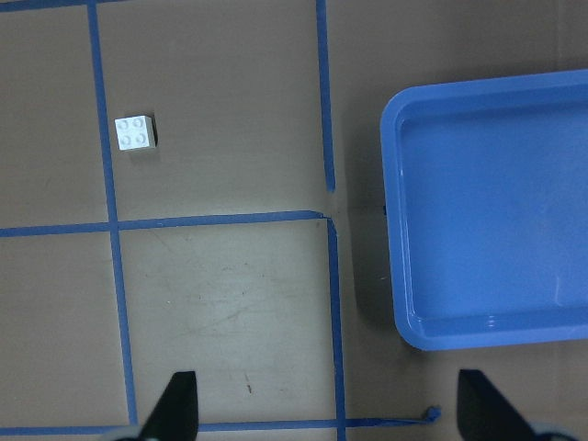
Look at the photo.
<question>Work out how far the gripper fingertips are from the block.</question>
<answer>36.9 cm.</answer>
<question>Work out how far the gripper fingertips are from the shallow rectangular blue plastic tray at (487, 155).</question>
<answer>36.3 cm.</answer>
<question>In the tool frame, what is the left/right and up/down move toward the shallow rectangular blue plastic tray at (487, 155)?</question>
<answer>Right: 18.4 cm / up: 9.4 cm.</answer>
